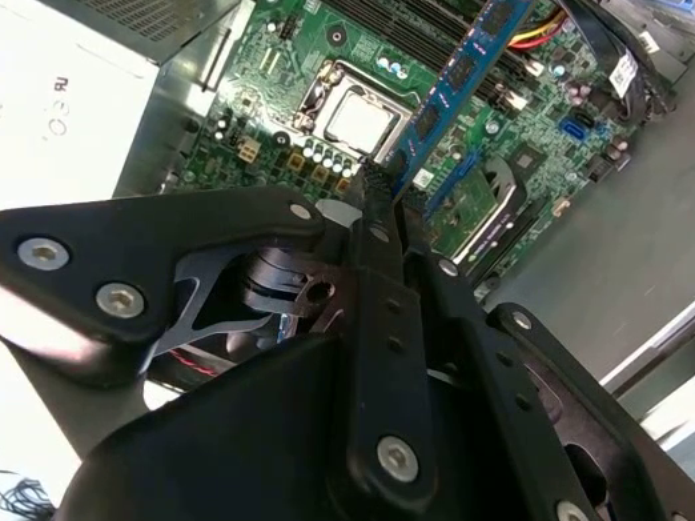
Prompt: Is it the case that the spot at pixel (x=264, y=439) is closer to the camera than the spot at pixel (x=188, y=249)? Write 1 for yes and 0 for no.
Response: 1

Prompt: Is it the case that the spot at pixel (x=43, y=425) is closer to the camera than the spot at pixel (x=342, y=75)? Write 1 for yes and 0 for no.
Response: 1

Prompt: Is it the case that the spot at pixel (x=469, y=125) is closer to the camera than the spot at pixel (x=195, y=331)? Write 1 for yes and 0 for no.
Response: 0

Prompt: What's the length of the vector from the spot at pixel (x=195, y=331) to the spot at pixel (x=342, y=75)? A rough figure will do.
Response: roughly 10 inches

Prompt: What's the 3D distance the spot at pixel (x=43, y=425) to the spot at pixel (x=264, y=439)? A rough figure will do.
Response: Best guess: 1 inch.

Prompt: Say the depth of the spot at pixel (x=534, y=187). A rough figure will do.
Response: Maybe 14 inches.

